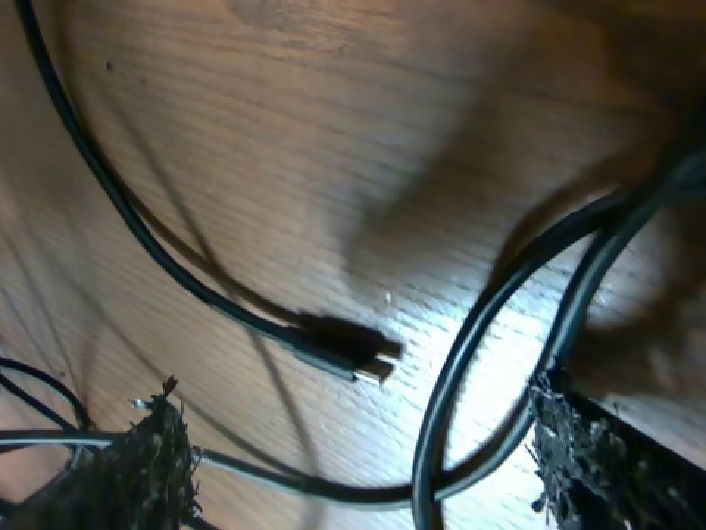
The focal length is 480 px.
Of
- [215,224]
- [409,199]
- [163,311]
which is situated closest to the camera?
[409,199]

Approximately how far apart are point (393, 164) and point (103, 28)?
93 millimetres

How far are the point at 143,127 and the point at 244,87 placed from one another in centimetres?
4.1

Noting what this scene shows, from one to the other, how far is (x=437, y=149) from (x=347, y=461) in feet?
0.32

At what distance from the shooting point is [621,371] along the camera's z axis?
0.09m

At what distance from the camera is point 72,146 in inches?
6.17

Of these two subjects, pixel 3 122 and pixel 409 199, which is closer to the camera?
pixel 409 199

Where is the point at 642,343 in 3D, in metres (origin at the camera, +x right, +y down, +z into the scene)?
(0.054, 0.015, 0.090)

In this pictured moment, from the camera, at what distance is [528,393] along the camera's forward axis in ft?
0.34

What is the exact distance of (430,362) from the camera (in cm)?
11.6

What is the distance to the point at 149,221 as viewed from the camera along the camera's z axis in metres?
0.15

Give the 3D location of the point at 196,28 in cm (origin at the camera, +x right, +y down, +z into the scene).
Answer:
(-3.8, -5.7, 11.4)

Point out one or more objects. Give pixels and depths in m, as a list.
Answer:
- plug [361, 361]: 0.126 m

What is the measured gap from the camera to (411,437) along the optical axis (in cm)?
12.8

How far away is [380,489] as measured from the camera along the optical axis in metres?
0.14

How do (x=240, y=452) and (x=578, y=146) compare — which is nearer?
(x=578, y=146)

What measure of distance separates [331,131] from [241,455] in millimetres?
125

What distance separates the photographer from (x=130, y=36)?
4.95 inches
